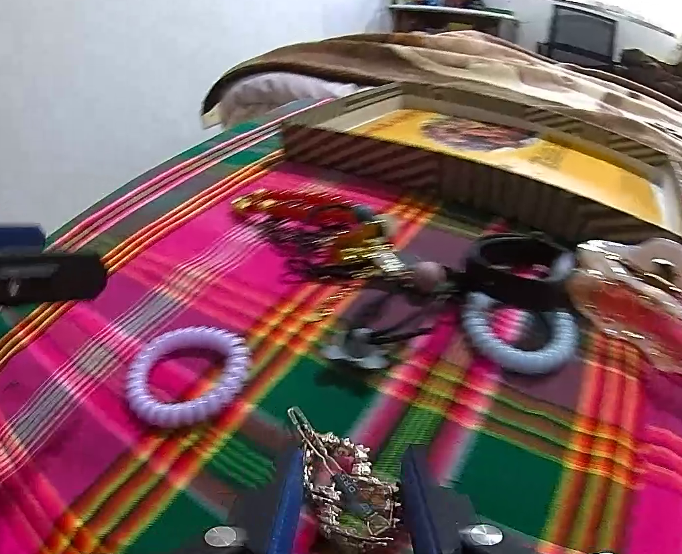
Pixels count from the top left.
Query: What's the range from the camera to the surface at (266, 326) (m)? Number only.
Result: 0.183
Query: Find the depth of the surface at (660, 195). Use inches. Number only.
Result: 12.2
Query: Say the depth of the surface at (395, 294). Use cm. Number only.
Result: 19.7
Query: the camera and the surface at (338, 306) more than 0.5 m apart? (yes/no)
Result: no
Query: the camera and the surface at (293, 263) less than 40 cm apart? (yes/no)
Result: yes
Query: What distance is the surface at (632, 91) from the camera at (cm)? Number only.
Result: 131.7
